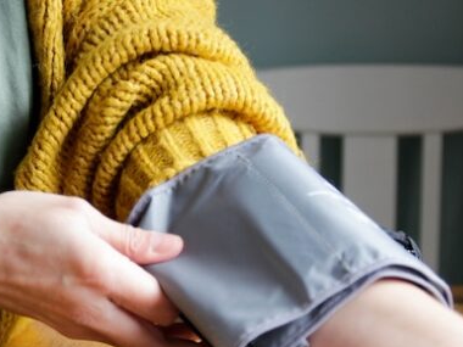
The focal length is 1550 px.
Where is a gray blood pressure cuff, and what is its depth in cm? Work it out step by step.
Pixel: (268, 259)
Opposite edges: (176, 177), (329, 315)
Size in pixels = sqrt((329 - 176)^2 + (315 - 177)^2) = 206 px
True size ≈ 13.5 cm
Depth = focal length * true size / size in pixels = 1550 * 13.5 / 206 = 101.6 cm
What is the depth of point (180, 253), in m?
1.054
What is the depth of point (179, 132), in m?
1.167
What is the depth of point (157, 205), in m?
1.100
